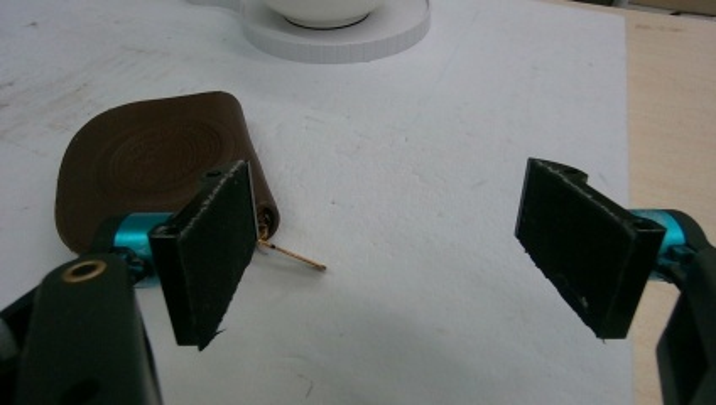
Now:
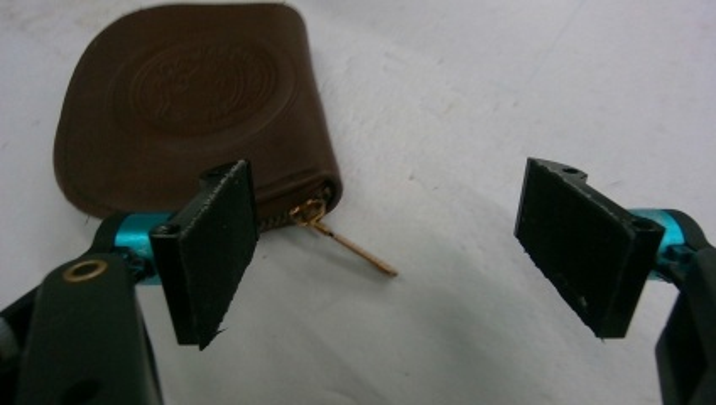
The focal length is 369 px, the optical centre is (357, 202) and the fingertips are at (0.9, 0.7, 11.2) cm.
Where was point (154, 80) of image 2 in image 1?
[127, 158]
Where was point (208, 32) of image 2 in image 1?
[165, 119]
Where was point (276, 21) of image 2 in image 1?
[216, 104]
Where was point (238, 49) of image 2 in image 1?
[190, 128]
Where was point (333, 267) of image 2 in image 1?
[280, 273]
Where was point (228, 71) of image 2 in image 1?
[184, 144]
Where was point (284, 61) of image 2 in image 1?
[226, 132]
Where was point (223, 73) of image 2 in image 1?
[181, 146]
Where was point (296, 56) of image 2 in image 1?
[234, 127]
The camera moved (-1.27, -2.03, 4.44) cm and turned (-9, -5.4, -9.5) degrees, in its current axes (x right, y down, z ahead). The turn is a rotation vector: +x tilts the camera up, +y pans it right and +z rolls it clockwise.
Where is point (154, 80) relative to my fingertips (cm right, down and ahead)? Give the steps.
Match in image 1: (127, 158)
Lens distortion: small
Without the rotation = (127, 158) rotated by (9, 5.4, 9.5) degrees = (180, 67)
Disparity in x = 180 - 154 = 26 px
Pixels from centre = 180 - 357 = -177 px
Depth = (focal length × move right - pixels from centre × move ahead) / disparity = (369 × (-1.27) - (-177) × 4.44) / 26 = (-468.63 - (-785.88)) / 26 = 317.25 / 26 = 12.2 cm
Right of the camera = (x - centre x) × depth / focal length = (154 - 357) × 12.2 / 369 = -6.7 cm
Down from the camera = (y - centre y) × depth / focal length = (80 - 202) × 12.2 / 369 = -4.0 cm
From the fingertips = (right, down, depth) - fingertips = (-6.7, -4.0, 12.2) - (0.9, 0.7, 11.2) = (-7.6, -4.7, 1.0) cm
If I closed now, would that point be between the fingertips? no
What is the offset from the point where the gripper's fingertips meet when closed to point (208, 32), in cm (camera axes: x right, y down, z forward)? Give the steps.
Match in image 1: (165, 119)
Lens distortion: small
Without the rotation = (165, 119) rotated by (9, 5.4, 9.5) degrees = (219, 32)
Disparity in x = 219 - 208 = 11 px
Pixels from centre = 219 - 357 = -138 px
Depth = (focal length × move right - pixels from centre × move ahead) / disparity = (369 × (-1.27) - (-138) × 4.44) / 11 = (-468.63 - (-612.72)) / 11 = 144.09 / 11 = 13.1 cm
Right of the camera = (x - centre x) × depth / focal length = (208 - 357) × 13.1 / 369 = -5.3 cm
Down from the camera = (y - centre y) × depth / focal length = (32 - 202) × 13.1 / 369 = -6.0 cm
From the fingertips = (right, down, depth) - fingertips = (-5.3, -6.0, 13.1) - (0.9, 0.7, 11.2) = (-6.2, -6.7, 1.9) cm
If I closed now, would that point be between the fingertips? no
